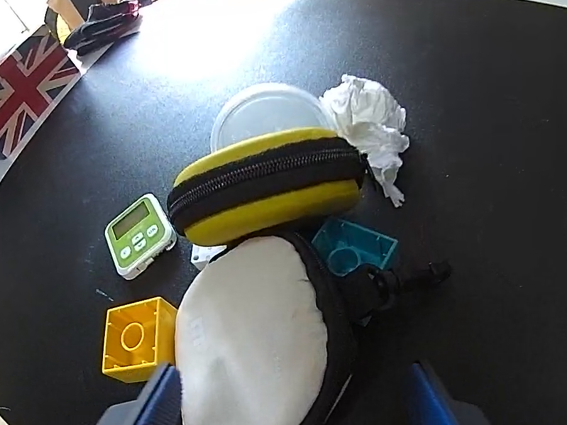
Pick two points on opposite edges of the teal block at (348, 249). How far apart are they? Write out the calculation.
Physical size ≈ 3.1 cm
Opposite edges: (314, 237), (391, 266)
Apparent size = √((391 − 314)² + (266 − 237)²) = 82 px
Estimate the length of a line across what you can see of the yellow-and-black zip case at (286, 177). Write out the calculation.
Physical size ≈ 7.0 cm
Opposite edges: (168, 212), (362, 155)
Apparent size = √((362 − 168)² + (212 − 155)²) = 202 px
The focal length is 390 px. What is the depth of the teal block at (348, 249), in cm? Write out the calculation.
Depth = focal length × physical size / apparent size = 390 × 3.1 / 82 = 14.7 cm
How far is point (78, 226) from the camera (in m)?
0.245
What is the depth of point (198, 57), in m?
0.315
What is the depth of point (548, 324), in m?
0.128
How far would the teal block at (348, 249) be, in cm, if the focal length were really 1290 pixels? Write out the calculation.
Depth = focal length × physical size / apparent size = 1290 × 3.1 / 82 = 48.8 cm
